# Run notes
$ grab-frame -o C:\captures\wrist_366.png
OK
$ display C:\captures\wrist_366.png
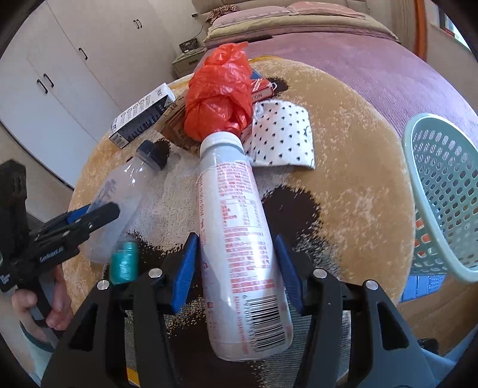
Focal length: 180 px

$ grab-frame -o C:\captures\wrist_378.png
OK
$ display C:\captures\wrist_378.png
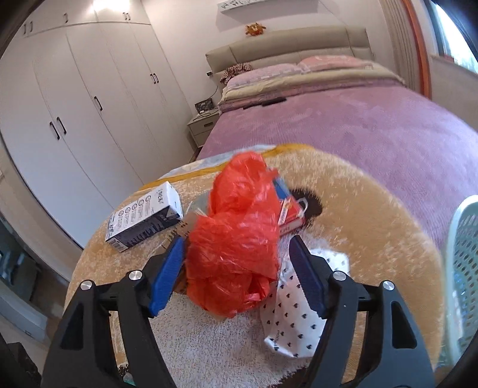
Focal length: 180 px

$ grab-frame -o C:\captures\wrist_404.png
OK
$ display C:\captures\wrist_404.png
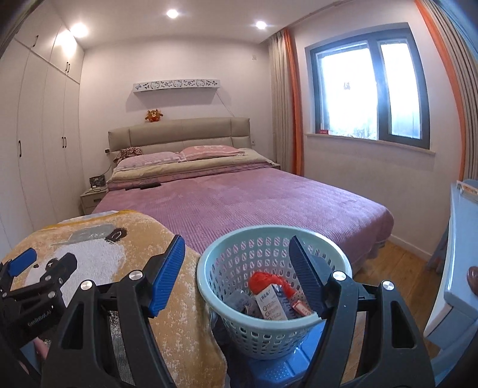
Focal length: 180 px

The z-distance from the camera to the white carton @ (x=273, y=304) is 30.8 centimeters.
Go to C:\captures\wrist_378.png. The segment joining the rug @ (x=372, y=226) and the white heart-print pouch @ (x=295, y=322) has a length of 11.4 centimeters.
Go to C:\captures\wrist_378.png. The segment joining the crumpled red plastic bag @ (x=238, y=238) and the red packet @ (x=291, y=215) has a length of 7.6 centimeters.
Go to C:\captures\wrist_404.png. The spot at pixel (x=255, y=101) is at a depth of 251.6 centimeters.
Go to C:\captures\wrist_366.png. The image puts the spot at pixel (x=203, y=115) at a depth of 15.9 centimeters.
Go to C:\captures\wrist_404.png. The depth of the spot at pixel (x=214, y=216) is 87.0 centimeters.
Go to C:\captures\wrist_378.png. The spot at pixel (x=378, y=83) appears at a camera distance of 98.4 centimeters.
